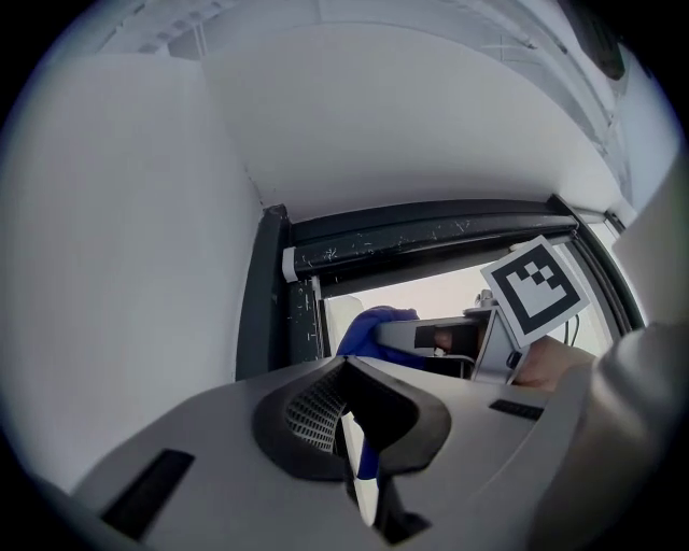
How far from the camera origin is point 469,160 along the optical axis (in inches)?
8.73

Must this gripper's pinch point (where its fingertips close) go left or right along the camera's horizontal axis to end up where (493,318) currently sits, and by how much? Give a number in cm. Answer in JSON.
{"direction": "right", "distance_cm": 9.7}

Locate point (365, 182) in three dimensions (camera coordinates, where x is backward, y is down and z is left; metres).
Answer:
(-0.255, -0.161, -0.033)

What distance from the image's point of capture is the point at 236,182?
180mm

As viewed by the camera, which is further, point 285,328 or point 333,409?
point 285,328

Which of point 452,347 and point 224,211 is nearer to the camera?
point 452,347

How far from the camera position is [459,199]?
1.007 ft

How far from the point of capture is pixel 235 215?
0.590ft

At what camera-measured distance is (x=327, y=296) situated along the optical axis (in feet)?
0.693

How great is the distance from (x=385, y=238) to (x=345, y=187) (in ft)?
0.417

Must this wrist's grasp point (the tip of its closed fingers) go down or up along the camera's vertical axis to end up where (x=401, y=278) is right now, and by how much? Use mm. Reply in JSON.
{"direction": "up", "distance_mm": 50}

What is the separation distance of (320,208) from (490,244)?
12.24 inches

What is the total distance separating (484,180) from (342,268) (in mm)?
362

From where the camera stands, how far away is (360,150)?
0.678 ft

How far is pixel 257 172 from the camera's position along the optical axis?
0.210 metres

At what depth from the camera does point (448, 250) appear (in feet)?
0.708

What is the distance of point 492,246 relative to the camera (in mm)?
219

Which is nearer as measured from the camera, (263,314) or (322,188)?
(263,314)

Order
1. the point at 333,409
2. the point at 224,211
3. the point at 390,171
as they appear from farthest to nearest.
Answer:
the point at 390,171, the point at 224,211, the point at 333,409

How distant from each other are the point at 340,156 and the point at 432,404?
0.284 meters

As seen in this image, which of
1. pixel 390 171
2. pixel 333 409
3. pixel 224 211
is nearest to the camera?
pixel 333 409

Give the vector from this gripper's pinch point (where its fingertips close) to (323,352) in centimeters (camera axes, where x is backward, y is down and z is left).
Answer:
(-6.1, 3.3, 3.3)

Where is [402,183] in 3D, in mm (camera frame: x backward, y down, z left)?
(-263, -168, -101)

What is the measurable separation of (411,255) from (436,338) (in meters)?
0.123

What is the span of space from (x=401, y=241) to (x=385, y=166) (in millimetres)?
135

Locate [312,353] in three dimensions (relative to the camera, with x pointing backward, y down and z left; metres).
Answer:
(-0.163, 0.084, 0.036)

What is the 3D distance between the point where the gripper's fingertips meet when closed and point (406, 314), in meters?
0.087
